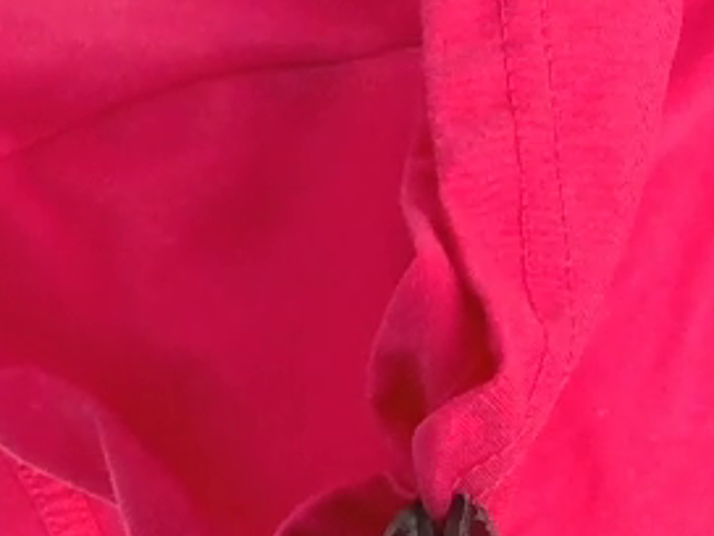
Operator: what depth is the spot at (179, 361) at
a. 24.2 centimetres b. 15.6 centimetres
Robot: a.
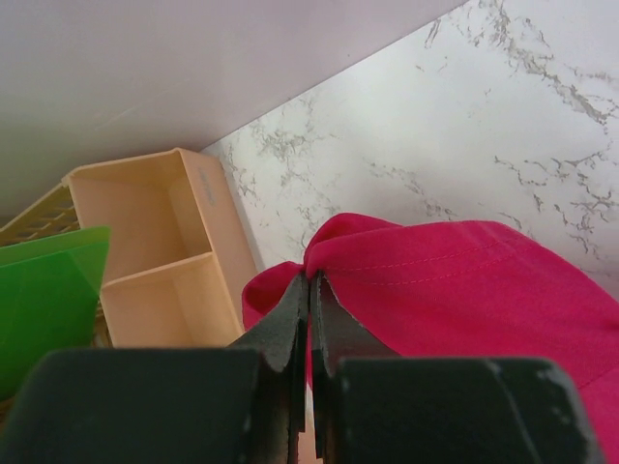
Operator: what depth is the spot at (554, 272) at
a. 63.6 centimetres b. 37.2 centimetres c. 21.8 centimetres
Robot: c.
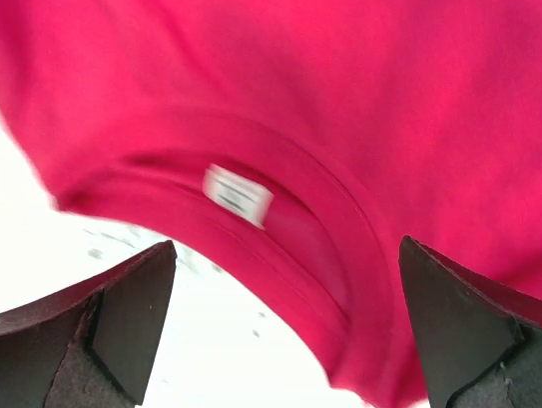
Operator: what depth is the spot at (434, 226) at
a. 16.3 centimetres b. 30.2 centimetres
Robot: a.
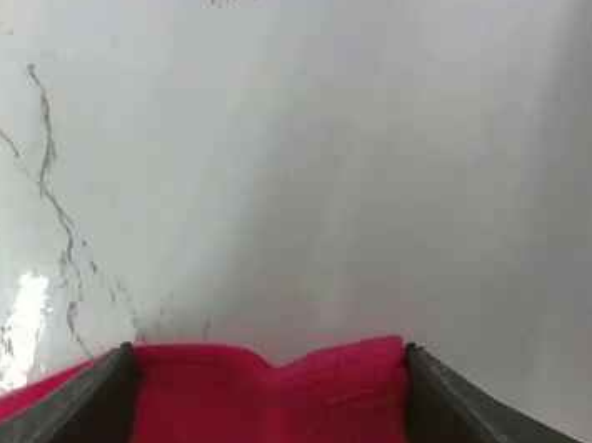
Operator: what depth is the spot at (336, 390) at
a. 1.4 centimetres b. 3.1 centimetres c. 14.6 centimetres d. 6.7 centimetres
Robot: c.
